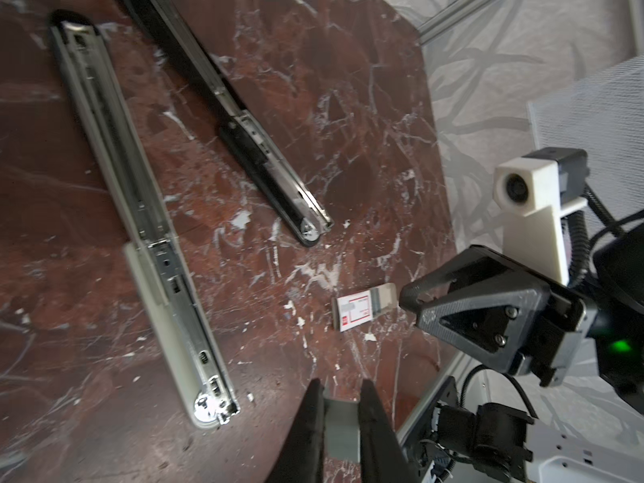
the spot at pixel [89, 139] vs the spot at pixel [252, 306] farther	the spot at pixel [252, 306]
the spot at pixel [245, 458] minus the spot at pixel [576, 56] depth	-24.3 centimetres
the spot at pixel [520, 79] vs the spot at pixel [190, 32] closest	the spot at pixel [190, 32]
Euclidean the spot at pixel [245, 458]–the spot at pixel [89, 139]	27.1 centimetres
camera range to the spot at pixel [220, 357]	23.7 centimetres
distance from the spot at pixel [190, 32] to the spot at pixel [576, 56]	69.2 centimetres
